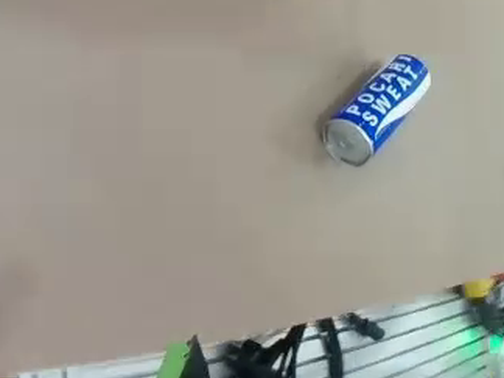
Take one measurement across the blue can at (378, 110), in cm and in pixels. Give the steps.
Actual span ≈ 4.7 cm
Opposite edges: (360, 91), (396, 128)
Span in pixels = sqrt((396 - 360)^2 + (128 - 91)^2) = 52 px
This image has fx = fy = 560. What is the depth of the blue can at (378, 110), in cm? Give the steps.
Depth = focal length * actual span / span in pixels = 560 * 4.7 / 52 = 50.6 cm
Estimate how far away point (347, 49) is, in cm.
54.8
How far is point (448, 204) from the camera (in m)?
0.680
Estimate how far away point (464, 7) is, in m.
0.750
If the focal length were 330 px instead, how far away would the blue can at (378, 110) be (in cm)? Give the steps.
Depth = focal length * actual span / span in pixels = 330 * 4.7 / 52 = 29.8 cm
